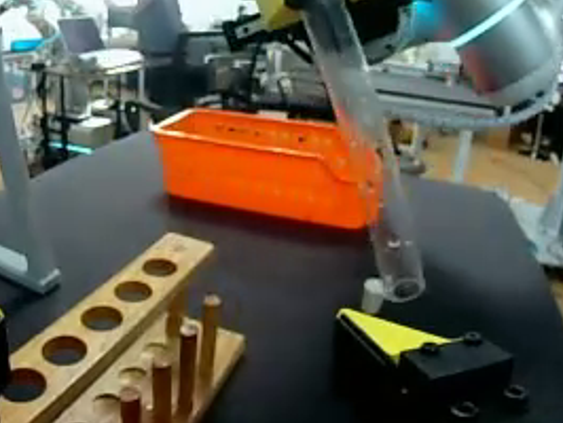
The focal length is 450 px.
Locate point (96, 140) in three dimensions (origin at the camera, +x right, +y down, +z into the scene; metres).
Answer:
(-1.121, -0.425, 2.552)

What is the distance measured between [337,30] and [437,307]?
32.7 centimetres

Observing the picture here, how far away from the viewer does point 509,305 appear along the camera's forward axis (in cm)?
42.0

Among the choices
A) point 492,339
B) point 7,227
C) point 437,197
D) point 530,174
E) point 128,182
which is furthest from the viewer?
point 530,174

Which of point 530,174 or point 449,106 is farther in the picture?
point 530,174

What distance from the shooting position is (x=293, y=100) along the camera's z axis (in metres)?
2.653

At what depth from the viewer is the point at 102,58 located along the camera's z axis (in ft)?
6.717

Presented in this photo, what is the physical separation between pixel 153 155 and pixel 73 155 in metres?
2.086

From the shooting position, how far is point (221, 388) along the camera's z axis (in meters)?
0.296

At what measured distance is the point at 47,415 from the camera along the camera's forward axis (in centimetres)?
15.6

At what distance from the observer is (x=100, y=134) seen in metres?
2.576

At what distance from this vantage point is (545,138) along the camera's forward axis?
4.167 meters

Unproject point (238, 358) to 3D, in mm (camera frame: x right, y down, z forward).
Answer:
(-28, 110, 325)

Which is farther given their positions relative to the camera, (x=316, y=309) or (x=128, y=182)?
(x=128, y=182)

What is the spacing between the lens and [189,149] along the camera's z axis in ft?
1.769

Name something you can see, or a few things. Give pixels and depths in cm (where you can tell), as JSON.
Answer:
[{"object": "wooden rack", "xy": [83, 415], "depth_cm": 23.2}, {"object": "clear tube", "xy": [341, 89]}, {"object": "orange tray", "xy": [265, 168], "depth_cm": 52.8}]

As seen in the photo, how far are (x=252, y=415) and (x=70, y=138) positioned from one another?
2.666m

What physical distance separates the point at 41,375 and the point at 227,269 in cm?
27.0
